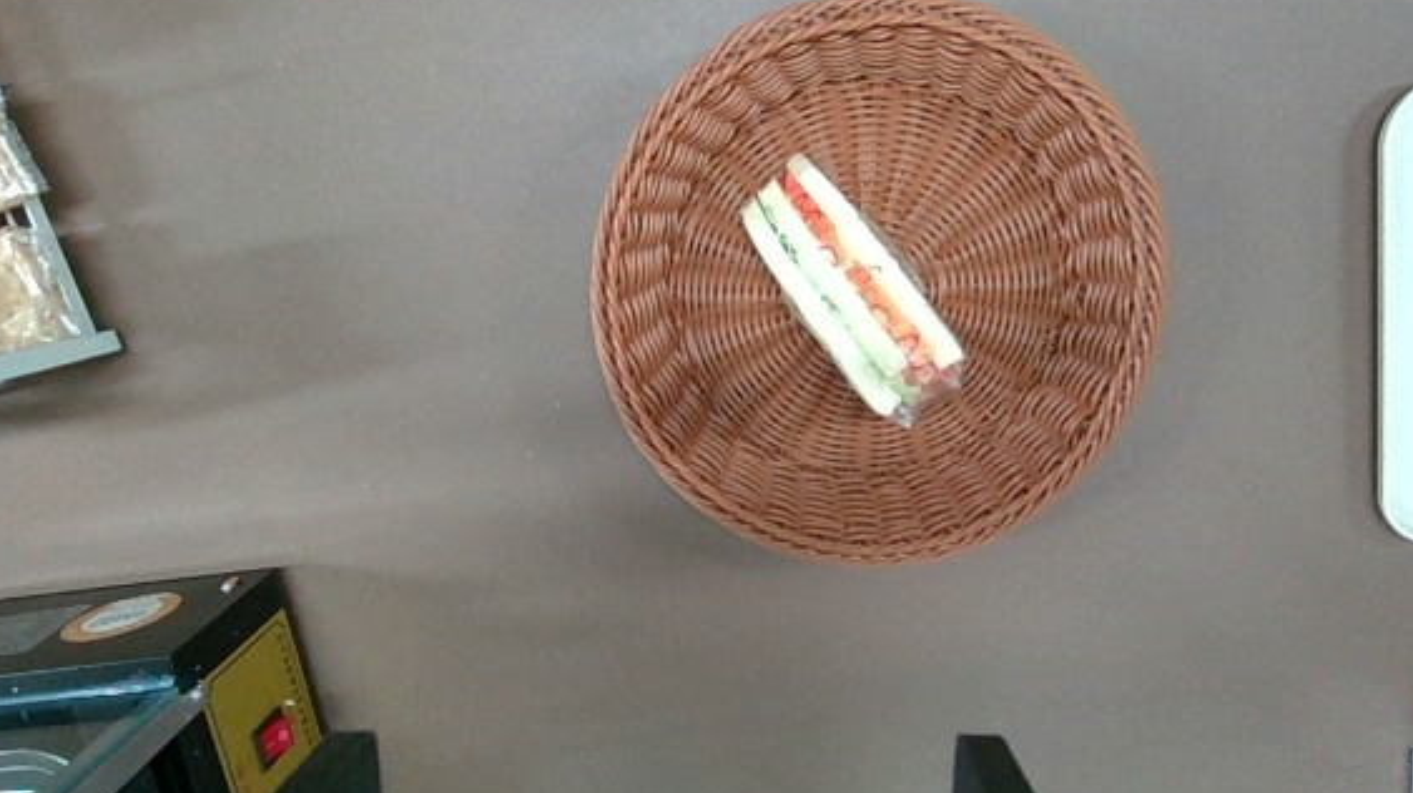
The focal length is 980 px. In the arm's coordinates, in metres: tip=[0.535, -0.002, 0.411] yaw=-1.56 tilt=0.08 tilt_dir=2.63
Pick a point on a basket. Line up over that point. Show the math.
Basket: at (954, 124)
Where the gripper would land: (750, 362)
Gap right in the image ≈ 0.109 m
Gap up in the image ≈ 0.128 m
Image right, in the arm's axes = (cos(yaw), sin(yaw)) = (cos(-1.56), sin(-1.56)) = (0.011, -1.000)
Image up, in the arm's axes = (-sin(yaw), cos(yaw)) = (1.000, 0.011)
Move = gap right × image right + gap up × image up = 0.109 × (0.011, -1.000) + 0.128 × (1.000, 0.011) = (0.129, -0.108) m
Goal = tip + move = (0.535, -0.002) + (0.129, -0.108) = (0.664, -0.110) m
Distance to move = √(0.129² + (-0.108)²) = 0.168 m
Lined up to begin with (within 0.02 m)? 0.168 ≥ 0.02, so no
